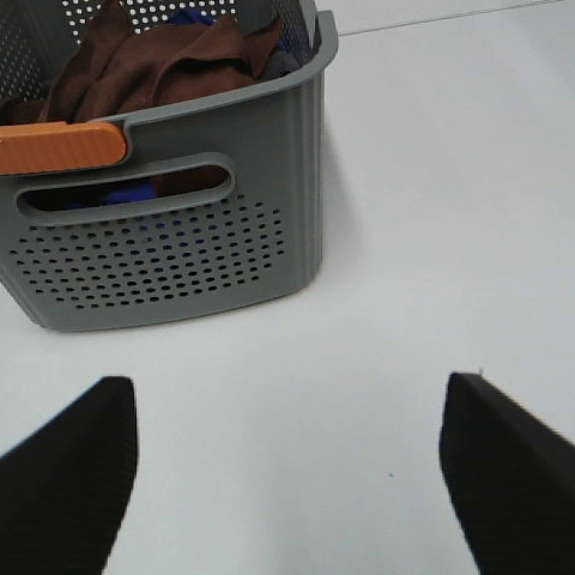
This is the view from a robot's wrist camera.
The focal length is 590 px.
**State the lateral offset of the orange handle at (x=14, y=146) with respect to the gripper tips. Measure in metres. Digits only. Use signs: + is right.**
-0.130

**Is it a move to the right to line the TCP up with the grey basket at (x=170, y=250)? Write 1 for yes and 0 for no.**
0

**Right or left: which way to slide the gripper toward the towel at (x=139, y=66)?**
left

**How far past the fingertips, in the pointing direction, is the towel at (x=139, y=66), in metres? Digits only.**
0.332

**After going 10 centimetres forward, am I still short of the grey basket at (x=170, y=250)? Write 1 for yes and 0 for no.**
1

